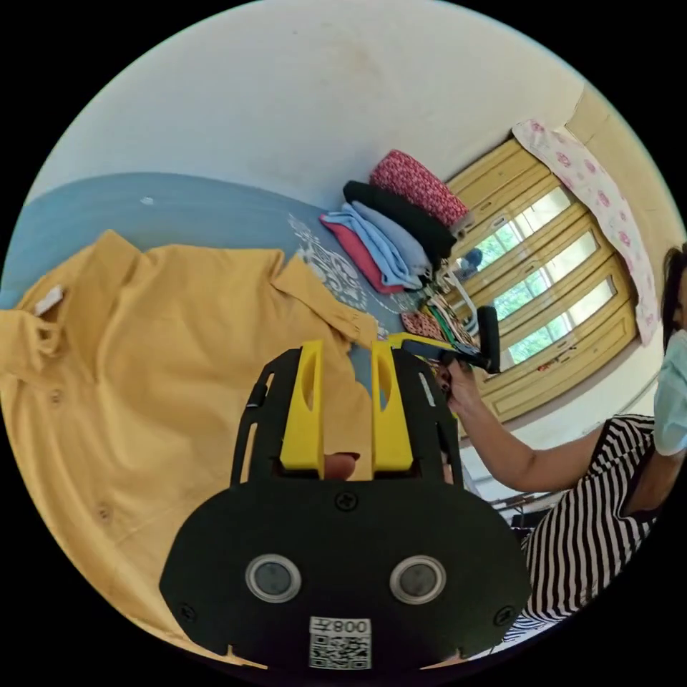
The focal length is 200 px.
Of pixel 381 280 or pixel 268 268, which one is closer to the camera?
pixel 268 268

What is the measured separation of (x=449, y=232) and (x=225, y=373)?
67.3cm

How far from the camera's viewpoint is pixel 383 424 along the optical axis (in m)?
0.074

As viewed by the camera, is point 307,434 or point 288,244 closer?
point 307,434

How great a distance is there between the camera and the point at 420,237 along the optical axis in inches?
21.64

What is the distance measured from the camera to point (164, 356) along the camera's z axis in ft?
0.519

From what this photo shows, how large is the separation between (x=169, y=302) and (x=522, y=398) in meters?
2.127

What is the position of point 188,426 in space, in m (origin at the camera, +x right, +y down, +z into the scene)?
(-0.151, 0.073, 0.149)

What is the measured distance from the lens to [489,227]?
101.5cm

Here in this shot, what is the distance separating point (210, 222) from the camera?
0.923 feet

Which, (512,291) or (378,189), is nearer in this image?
(378,189)

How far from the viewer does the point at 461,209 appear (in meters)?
0.465

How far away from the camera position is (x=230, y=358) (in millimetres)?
215

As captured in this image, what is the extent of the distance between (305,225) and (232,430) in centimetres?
58.6

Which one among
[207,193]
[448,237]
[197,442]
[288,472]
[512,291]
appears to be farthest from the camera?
[512,291]

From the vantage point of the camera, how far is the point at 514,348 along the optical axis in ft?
4.155

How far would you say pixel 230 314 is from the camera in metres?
0.238

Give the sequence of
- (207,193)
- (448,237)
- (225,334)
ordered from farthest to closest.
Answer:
(448,237)
(207,193)
(225,334)

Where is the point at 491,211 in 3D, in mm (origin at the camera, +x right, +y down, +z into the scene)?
(1002, -953, 958)

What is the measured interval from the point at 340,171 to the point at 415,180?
27.7cm

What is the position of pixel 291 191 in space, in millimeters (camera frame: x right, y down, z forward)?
(-191, -561, 563)

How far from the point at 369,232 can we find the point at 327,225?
16.8cm

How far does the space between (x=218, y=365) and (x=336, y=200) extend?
0.828 meters
